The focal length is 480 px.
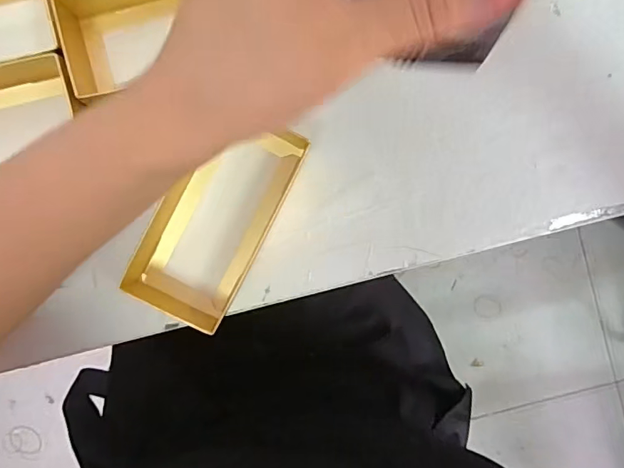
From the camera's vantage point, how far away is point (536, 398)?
1.042 meters

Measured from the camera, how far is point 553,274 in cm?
103.3

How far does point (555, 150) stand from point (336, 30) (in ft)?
0.628

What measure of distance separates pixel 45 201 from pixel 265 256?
0.416 feet

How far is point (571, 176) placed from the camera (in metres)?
0.285

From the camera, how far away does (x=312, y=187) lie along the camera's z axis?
0.914 ft

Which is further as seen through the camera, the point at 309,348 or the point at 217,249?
the point at 309,348

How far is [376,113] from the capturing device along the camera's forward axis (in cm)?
27.4

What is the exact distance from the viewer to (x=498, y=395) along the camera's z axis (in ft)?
3.409

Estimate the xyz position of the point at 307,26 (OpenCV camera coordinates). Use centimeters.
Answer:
(-0.2, -6.4, 14.6)

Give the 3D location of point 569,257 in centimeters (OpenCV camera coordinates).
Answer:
(54.5, 5.0, 102.7)

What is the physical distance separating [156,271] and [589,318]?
40.54 inches

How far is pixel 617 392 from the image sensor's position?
1042 mm

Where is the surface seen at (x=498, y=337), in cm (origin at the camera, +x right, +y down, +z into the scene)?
(40.0, 22.1, 103.9)

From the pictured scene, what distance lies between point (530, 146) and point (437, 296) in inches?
30.44

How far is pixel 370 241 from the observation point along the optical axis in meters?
0.282

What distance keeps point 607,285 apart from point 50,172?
3.647 ft

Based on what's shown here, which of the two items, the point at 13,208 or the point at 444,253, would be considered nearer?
the point at 13,208

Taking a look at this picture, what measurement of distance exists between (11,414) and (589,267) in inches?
49.80

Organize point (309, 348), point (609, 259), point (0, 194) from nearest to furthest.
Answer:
point (0, 194) → point (309, 348) → point (609, 259)

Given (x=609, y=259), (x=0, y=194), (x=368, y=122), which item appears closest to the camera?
(x=0, y=194)

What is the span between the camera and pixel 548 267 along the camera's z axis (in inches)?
40.63

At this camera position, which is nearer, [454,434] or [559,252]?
[454,434]
